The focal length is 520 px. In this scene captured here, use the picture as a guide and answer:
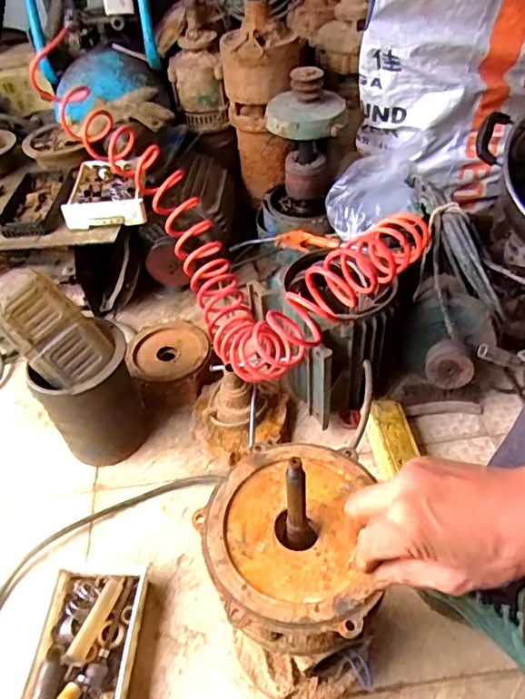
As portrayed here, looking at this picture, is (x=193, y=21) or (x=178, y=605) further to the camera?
(x=193, y=21)

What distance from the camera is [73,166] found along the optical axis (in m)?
0.998

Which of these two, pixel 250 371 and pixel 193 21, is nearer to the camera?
pixel 250 371

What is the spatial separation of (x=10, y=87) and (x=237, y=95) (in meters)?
0.687

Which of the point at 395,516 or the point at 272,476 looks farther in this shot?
the point at 272,476

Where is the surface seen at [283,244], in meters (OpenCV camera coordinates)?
(0.037, -0.183, 0.910)

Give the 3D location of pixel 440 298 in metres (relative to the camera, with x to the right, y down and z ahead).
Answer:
(0.257, -0.074, 0.749)

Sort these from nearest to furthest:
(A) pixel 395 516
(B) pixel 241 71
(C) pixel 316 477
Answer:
(A) pixel 395 516, (C) pixel 316 477, (B) pixel 241 71

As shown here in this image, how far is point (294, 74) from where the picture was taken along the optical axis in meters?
0.883

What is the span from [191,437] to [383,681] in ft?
1.348

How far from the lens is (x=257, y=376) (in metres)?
0.717

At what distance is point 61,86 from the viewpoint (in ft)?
3.687

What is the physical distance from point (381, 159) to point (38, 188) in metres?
0.628

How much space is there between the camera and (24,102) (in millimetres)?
1352

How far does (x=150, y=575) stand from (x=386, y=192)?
0.684 m

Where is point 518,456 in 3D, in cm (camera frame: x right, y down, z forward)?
(25.5, 10.6, 51.9)

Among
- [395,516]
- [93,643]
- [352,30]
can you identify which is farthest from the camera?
[352,30]

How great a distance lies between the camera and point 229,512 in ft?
1.364

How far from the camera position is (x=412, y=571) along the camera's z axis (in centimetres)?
33.3

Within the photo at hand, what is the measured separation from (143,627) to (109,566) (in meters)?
0.091

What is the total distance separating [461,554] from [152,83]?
1112mm

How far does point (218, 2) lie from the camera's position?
1222mm

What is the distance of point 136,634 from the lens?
0.619 m
